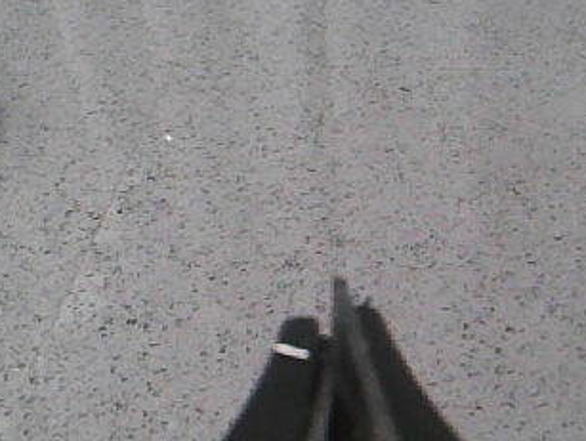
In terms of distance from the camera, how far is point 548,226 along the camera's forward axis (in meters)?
0.37

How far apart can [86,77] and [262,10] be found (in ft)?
0.36

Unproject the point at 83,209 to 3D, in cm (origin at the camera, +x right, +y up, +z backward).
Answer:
(-8.9, 0.5, -40.4)

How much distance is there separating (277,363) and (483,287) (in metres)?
0.26

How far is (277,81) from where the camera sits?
47.2 cm

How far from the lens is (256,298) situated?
35.4cm

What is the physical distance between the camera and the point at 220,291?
0.36 metres

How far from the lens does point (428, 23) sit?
508 mm

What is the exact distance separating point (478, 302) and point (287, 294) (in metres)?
0.07

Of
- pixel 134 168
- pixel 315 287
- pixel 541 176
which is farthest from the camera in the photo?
pixel 134 168

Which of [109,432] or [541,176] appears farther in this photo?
[541,176]

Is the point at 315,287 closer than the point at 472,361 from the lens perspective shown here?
No

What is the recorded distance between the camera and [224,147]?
1.413ft

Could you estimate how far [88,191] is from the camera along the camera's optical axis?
0.41 metres

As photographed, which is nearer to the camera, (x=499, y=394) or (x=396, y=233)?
(x=499, y=394)

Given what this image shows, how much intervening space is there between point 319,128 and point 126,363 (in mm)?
153

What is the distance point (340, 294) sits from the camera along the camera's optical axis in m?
0.32

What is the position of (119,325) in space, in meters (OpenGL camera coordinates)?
(-0.063, -0.038, -0.350)

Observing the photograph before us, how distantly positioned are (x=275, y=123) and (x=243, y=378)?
0.505ft

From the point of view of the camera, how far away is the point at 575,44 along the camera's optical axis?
47.8cm

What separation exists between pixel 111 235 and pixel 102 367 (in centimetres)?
7.0

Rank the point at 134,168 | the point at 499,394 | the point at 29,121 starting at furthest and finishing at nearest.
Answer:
the point at 29,121
the point at 134,168
the point at 499,394

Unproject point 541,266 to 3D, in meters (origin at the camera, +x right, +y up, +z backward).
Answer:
(0.094, -0.017, -0.356)
